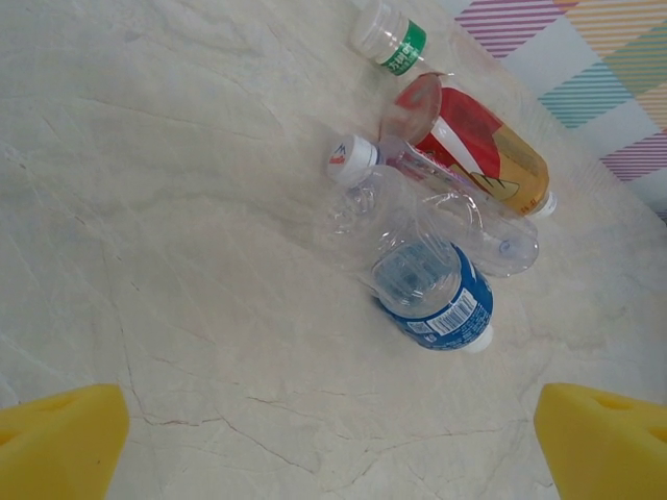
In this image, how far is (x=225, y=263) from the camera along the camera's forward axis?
0.728 ft

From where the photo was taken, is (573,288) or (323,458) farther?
(573,288)

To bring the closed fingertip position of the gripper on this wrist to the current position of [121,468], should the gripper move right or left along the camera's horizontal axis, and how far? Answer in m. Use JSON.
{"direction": "left", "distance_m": 0.087}

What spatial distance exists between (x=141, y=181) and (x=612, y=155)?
70.0 centimetres

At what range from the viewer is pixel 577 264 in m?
0.48

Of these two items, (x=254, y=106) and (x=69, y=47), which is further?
(x=254, y=106)

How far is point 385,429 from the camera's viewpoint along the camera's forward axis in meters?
0.25

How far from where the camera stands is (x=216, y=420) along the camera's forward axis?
0.20 meters

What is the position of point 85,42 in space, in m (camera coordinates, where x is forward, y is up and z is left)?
(0.212, 0.109, 0.126)

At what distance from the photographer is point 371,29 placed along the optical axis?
308mm

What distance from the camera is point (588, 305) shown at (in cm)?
46.4

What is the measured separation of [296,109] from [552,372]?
0.33 meters

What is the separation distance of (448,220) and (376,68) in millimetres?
163

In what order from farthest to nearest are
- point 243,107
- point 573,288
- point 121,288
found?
1. point 573,288
2. point 243,107
3. point 121,288

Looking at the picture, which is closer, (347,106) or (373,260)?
(373,260)

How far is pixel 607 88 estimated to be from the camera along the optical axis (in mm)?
536

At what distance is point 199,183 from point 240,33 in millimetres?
121

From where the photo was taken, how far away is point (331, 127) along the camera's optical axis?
0.30m

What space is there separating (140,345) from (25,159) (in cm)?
9.7

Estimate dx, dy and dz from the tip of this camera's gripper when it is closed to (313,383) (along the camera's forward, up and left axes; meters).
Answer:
(0.139, -0.040, 0.009)

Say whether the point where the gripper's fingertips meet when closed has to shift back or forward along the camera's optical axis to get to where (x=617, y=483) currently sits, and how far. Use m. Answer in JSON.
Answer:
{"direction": "back", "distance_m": 0.024}

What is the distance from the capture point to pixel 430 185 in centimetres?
27.1

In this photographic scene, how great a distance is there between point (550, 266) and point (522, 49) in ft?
0.91

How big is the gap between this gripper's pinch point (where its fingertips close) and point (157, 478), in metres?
0.13

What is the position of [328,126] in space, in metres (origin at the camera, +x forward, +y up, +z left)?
(0.300, 0.092, -0.001)

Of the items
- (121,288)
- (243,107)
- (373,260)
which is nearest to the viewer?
(121,288)

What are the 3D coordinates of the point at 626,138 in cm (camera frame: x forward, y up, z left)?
(60.3, 16.9, -44.6)
